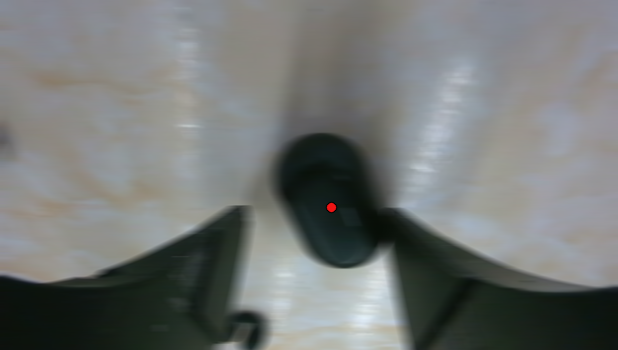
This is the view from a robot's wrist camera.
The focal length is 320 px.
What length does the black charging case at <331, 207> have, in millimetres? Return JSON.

{"value_mm": 62}

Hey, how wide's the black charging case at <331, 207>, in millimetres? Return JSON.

{"value_mm": 37}

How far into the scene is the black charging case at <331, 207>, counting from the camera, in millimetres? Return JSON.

{"value_mm": 127}

